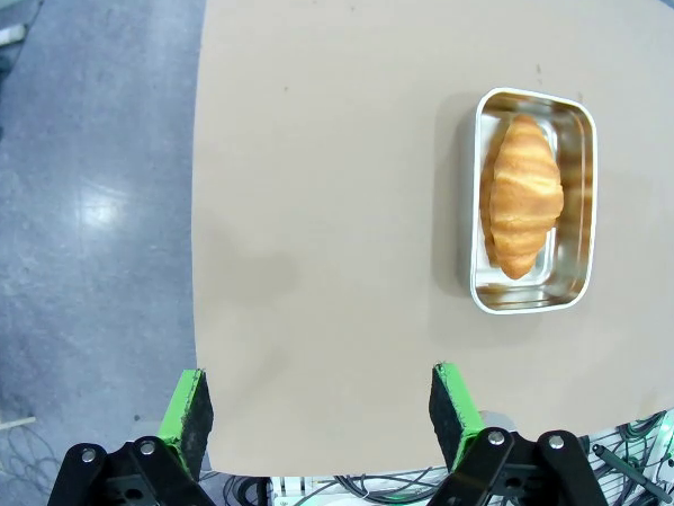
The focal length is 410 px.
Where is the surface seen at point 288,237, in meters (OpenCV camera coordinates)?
(-0.041, -0.014, 0.349)

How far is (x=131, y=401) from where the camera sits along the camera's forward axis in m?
1.235

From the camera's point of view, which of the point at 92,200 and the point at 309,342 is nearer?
the point at 309,342

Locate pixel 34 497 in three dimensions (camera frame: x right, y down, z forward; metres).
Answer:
(-1.403, 1.102, 1.255)

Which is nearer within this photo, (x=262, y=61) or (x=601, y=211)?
(x=262, y=61)

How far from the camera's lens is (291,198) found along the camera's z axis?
0.343 m

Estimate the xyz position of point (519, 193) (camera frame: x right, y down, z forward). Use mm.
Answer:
(152, -51, 316)

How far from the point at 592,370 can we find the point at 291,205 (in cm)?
40.0

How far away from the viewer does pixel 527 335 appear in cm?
39.4

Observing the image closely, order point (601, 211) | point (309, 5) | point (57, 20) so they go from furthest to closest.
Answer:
1. point (57, 20)
2. point (601, 211)
3. point (309, 5)

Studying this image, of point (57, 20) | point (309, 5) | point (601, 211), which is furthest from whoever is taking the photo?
point (57, 20)

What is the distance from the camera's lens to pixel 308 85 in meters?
0.328

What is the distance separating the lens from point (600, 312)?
40.3cm

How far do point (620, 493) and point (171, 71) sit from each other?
1.640 metres

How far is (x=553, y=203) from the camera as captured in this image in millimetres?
317

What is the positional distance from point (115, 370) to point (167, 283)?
0.380 meters

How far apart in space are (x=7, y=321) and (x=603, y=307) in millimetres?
1683

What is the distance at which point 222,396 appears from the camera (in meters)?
0.368

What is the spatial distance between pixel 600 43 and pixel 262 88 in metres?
0.368

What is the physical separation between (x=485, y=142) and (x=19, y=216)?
1.405m

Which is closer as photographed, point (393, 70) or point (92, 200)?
point (393, 70)

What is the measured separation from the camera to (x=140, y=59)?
41.46 inches

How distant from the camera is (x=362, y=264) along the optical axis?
0.360 meters
